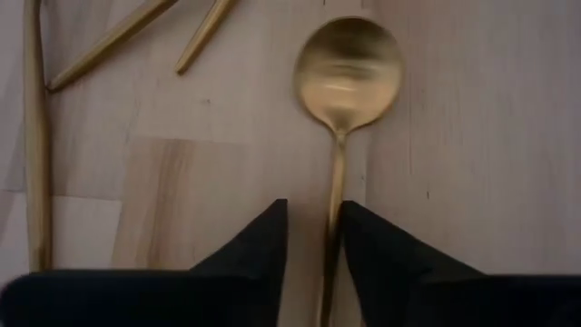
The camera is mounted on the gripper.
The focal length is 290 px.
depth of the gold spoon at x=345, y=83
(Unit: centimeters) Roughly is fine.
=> 10
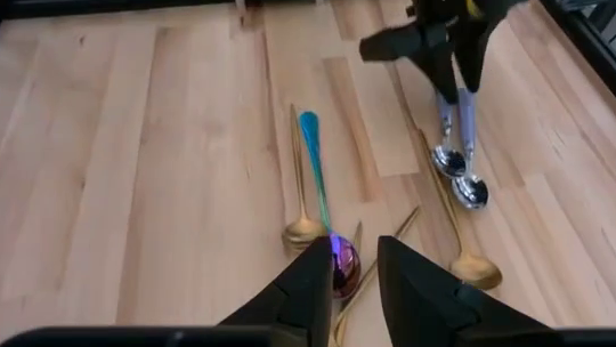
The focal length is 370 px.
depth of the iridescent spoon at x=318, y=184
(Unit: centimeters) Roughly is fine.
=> 35
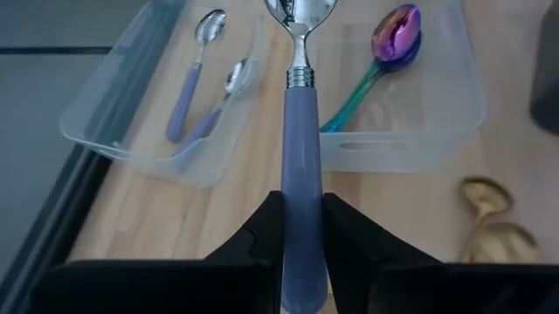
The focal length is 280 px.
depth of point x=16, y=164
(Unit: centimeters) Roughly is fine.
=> 153
